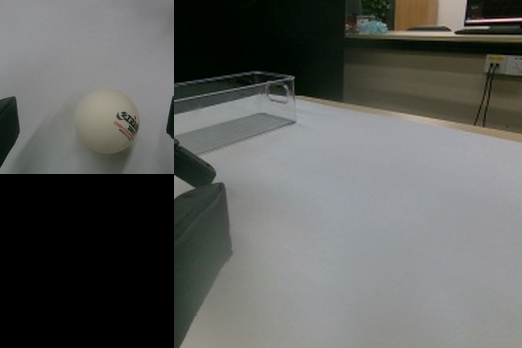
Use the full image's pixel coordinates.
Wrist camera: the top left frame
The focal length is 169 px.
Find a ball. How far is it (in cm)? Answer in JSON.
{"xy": [107, 120], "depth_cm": 9.0}
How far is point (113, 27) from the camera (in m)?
0.208
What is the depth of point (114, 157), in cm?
11.6
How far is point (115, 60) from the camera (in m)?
0.173
